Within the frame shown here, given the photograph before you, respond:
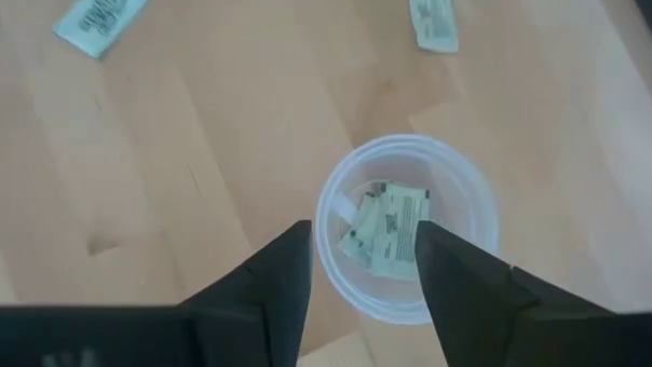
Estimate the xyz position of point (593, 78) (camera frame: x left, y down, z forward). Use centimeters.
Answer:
(-22.2, -8.7, 28.9)

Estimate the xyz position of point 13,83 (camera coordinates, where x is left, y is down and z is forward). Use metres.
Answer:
(0.203, -0.065, 0.227)

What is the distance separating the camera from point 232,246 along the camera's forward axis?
0.232m

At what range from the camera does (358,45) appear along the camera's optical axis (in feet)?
0.866

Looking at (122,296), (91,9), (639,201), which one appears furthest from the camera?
(639,201)

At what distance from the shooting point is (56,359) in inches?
1.38

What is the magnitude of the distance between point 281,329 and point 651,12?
1.337ft

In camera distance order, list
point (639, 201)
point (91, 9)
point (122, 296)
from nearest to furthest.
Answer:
point (122, 296) → point (91, 9) → point (639, 201)

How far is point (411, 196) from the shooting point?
9.37 inches

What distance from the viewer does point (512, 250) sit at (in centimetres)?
25.9

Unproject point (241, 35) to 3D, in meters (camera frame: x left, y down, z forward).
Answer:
(0.061, -0.107, 0.253)

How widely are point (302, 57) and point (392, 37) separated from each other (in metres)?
0.072

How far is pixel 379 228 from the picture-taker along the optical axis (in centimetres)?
23.5

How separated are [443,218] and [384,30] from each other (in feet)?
0.486

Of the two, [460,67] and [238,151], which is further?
[460,67]

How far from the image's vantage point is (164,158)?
0.768ft

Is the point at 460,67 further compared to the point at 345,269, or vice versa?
the point at 460,67

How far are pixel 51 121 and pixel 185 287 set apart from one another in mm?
139

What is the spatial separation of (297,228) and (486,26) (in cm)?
26.8

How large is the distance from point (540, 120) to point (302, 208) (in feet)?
0.658

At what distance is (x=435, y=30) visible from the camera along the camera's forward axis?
0.275 metres

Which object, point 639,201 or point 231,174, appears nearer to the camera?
point 231,174

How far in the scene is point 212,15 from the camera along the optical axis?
0.252 meters
